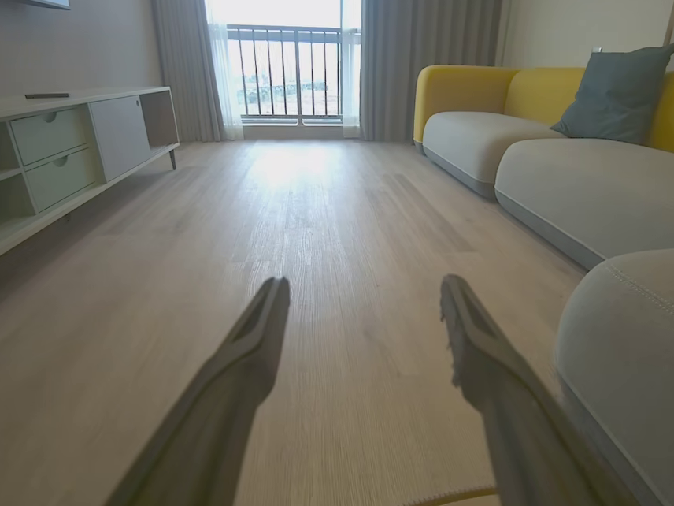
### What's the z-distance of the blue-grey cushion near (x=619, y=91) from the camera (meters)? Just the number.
1.466

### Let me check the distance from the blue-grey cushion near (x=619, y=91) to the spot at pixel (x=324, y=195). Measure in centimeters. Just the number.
140.2

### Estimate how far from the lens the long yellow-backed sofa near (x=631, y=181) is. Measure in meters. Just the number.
0.996

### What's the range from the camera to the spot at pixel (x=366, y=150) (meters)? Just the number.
3.018

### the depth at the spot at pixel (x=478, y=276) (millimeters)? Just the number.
1202

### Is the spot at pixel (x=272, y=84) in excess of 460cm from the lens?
no

